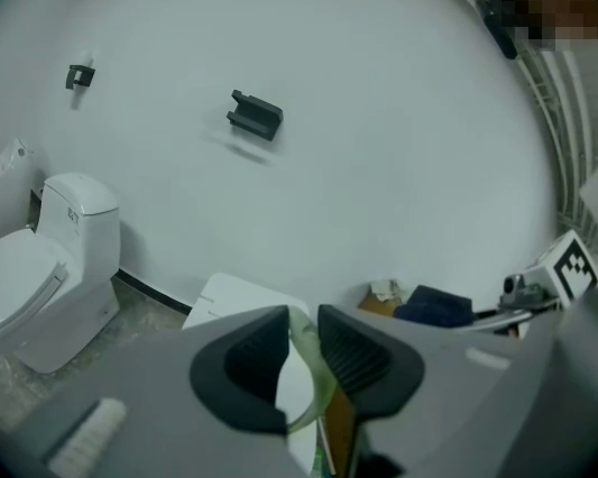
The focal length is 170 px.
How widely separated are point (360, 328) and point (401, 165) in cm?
72.7

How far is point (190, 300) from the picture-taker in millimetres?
826

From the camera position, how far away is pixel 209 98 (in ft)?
1.503

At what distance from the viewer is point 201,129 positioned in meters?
0.506

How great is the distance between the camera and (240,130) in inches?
20.57

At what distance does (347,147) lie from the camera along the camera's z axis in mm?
559

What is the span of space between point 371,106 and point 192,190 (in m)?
0.779

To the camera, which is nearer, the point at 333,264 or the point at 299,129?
the point at 299,129

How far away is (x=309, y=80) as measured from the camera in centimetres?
45.2

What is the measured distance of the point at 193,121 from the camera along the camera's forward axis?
49.0 cm

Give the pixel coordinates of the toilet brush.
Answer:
(316, 379)

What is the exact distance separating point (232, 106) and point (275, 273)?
710 millimetres

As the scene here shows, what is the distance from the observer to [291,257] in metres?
0.736

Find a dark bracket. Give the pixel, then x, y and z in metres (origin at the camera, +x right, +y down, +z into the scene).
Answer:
[256, 113], at (-0.148, -0.425, 0.477)

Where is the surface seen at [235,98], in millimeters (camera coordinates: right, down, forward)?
(-210, -453, 420)

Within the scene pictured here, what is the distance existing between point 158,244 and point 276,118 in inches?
30.32

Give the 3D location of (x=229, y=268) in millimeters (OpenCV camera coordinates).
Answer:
(-321, 141, 750)

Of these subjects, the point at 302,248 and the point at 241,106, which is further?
the point at 302,248
